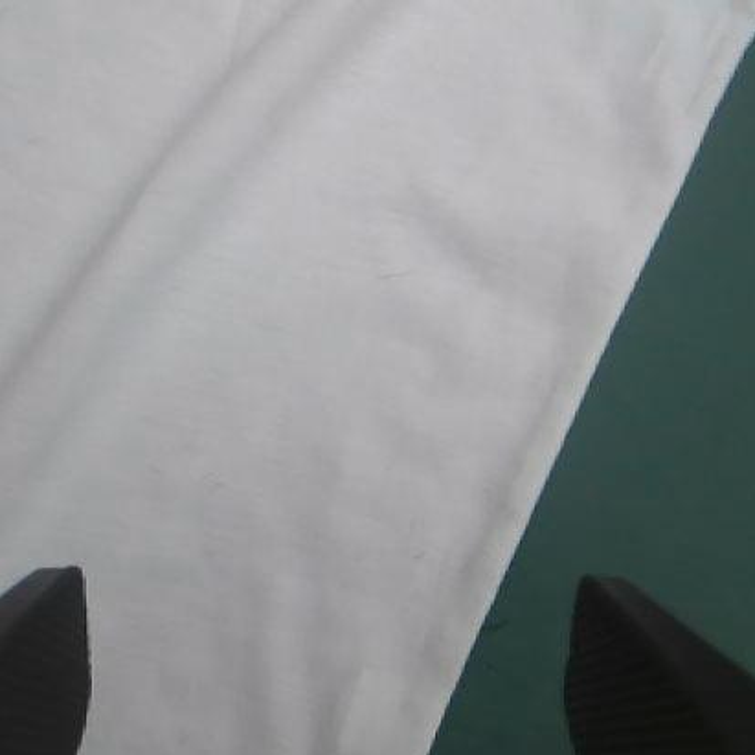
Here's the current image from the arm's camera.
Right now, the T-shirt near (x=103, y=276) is 13.8 cm from the gripper tips.
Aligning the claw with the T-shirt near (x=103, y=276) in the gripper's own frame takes 5.7 cm left and 2.0 cm up.
